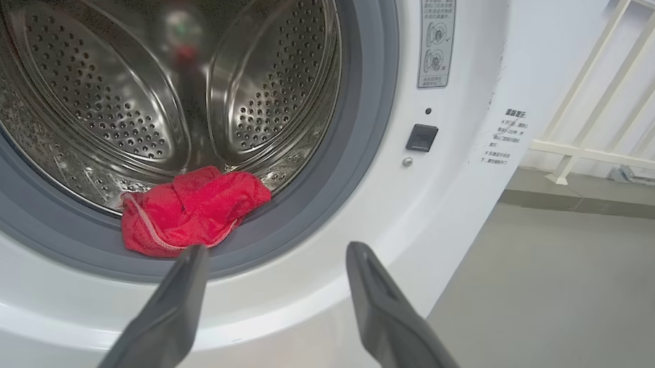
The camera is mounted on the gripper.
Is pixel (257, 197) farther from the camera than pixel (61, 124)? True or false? false
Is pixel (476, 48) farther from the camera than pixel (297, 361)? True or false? false
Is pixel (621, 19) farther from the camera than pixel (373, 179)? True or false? true
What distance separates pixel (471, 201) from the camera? 34.4 centimeters
